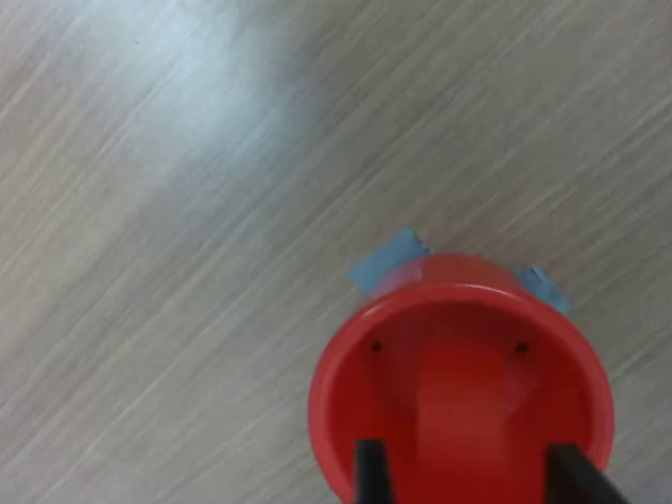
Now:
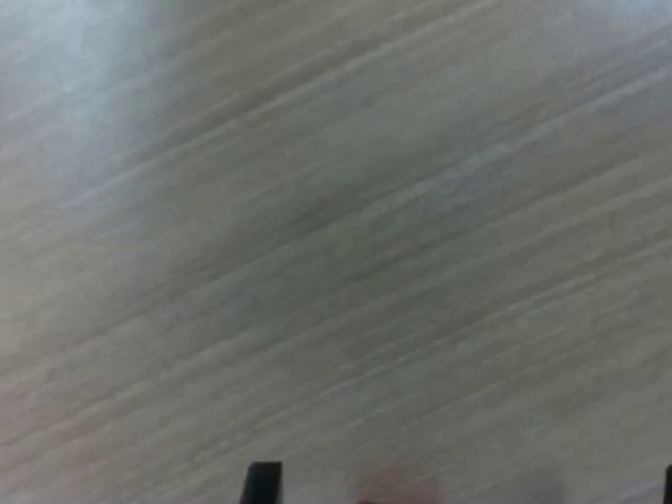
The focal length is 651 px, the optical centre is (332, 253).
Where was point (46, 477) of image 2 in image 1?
[452, 35]
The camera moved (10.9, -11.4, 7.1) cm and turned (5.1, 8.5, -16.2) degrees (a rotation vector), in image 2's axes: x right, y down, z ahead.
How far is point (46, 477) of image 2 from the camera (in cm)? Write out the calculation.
Match in image 1: (452, 35)
Lens distortion: small
Corrected for the turn = (452, 35) rotated by (-5.1, -8.5, 16.2) degrees = (399, 128)
Disparity in x = 399 - 46 = 353 px
Pixels from centre = 399 - 332 = 67 px
Depth = (focal length × move right - pixels from centre × move ahead) / disparity = (651 × 10.9 - 67 × 7.1) / 353 = (7095.9 - 475.7) / 353 = 6620.2 / 353 = 18.8 cm
